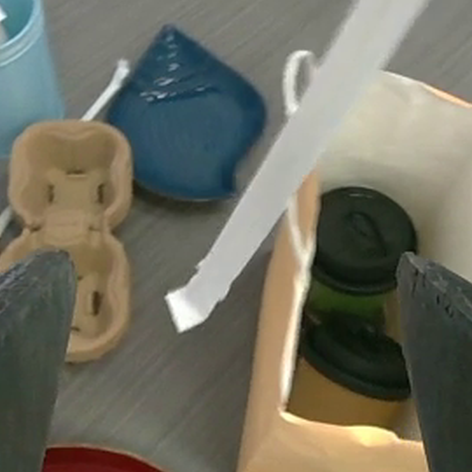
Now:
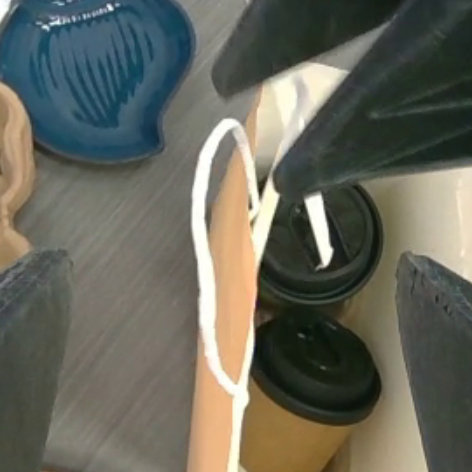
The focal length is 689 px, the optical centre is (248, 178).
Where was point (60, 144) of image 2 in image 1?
[153, 184]
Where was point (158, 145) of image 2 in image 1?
[231, 192]
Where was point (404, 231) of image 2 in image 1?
[436, 242]
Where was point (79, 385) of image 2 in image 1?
[147, 385]
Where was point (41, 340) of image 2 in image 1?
on the gripper
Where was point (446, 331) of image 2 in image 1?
on the gripper
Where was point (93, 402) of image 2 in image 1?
[158, 401]
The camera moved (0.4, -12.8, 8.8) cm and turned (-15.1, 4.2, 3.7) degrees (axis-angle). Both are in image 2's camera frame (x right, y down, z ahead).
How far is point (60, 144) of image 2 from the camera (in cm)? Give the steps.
In image 1: (153, 184)
Lens distortion: small
Corrected for the turn = (153, 184) rotated by (15.1, -4.2, -3.7) degrees = (91, 6)
Shift in y = 6 - 144 = -138 px
Pixels from centre = 6 - 178 = -172 px
Depth = (focal length * move down - pixels from centre * move ahead) / shift = (689 * (-12.8) - (-172) * 8.8) / (-138) = (-8819.2 - (-1513.6)) / (-138) = -7305.6 / (-138) = 52.9 cm
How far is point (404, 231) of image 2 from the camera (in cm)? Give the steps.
In image 1: (436, 242)
Lens distortion: small
Corrected for the turn = (436, 242) rotated by (15.1, -4.2, -3.7) degrees = (382, 49)
Shift in y = 49 - 231 = -182 px
Pixels from centre = 49 - 178 = -129 px
Depth = (focal length * move down - pixels from centre * move ahead) / shift = (689 * (-12.8) - (-129) * 8.8) / (-182) = (-8819.2 - (-1135.2)) / (-182) = -7684 / (-182) = 42.2 cm
